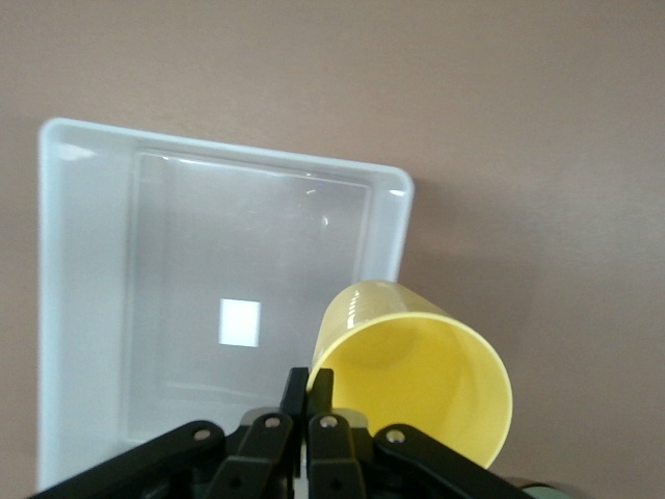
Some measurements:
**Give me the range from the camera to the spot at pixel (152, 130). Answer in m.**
approx. 0.350 metres

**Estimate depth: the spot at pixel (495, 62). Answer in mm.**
approx. 346 millimetres

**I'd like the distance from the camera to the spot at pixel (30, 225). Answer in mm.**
approx. 363 millimetres

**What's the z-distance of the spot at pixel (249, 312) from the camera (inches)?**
approx. 15.1 inches

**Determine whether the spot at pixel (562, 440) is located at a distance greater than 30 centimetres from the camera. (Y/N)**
Y

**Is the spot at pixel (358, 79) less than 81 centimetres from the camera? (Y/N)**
Y

